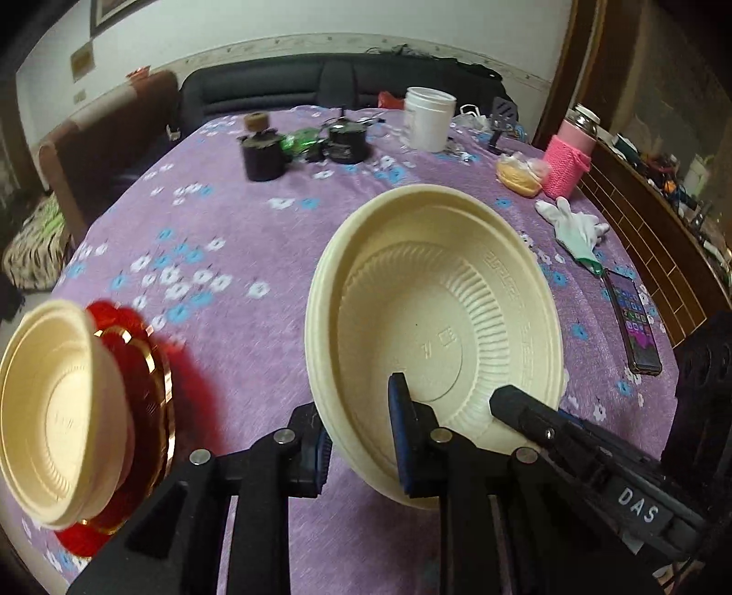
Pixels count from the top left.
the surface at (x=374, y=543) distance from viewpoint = 129 millimetres
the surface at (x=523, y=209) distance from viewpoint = 348 millimetres
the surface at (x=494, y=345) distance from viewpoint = 155 millimetres
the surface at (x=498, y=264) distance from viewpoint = 152 millimetres
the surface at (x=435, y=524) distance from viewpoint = 138 millimetres
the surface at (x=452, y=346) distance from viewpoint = 152 millimetres
